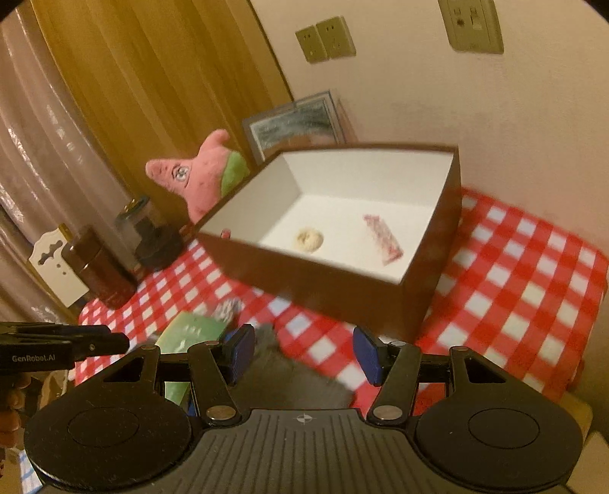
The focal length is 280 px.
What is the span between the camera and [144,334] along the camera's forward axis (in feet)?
1.564

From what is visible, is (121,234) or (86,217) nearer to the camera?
(121,234)

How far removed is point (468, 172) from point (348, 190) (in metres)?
0.224

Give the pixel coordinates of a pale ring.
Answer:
(309, 239)

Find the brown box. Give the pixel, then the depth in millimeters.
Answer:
[324, 281], 288 millimeters

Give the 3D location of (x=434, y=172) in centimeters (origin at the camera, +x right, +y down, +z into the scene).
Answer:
(19.2, -13.3, 37.2)

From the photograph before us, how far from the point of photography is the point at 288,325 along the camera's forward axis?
379 mm

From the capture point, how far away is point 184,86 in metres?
0.552

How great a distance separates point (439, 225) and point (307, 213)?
30.5cm

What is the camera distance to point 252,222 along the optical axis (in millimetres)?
519

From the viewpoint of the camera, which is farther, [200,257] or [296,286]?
[200,257]

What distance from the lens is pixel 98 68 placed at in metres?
0.407

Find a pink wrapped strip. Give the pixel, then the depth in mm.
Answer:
[383, 238], 408 mm

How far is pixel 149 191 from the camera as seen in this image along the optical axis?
62.5 cm

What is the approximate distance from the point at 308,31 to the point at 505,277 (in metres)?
0.604

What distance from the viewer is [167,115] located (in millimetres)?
565

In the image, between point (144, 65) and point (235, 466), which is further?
point (144, 65)

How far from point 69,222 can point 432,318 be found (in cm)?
162.8

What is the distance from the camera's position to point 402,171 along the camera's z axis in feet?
1.333

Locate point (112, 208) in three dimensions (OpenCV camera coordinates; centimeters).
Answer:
(-102.8, -29.5, 125.4)
